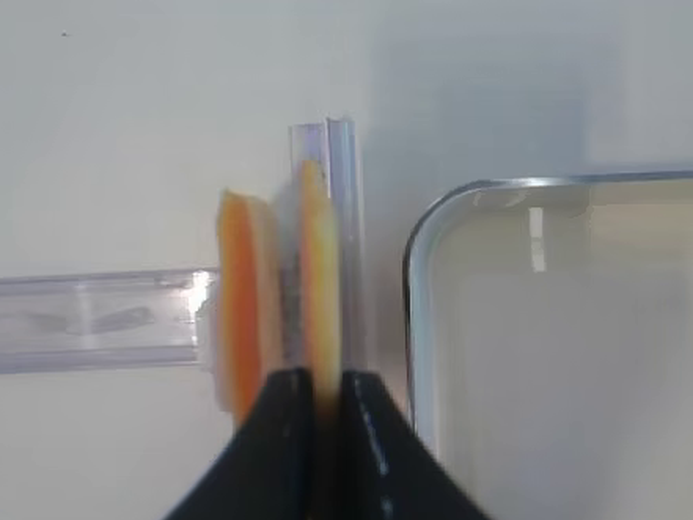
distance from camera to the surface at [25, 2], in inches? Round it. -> 11 inches
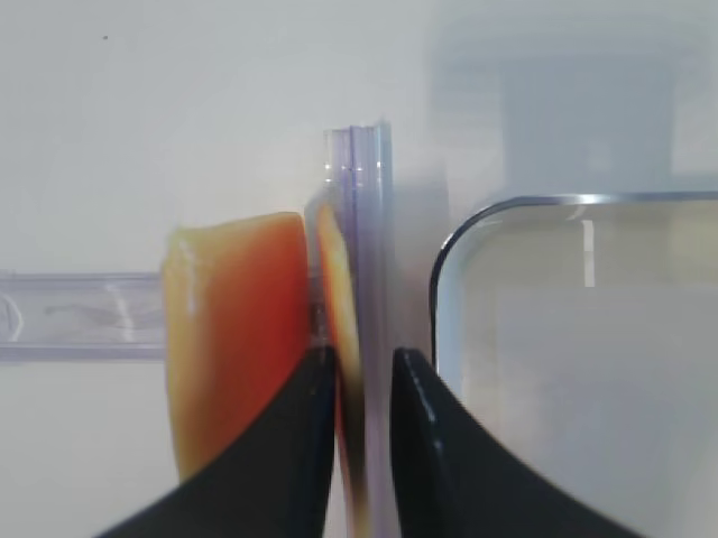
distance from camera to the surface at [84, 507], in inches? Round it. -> 9 inches
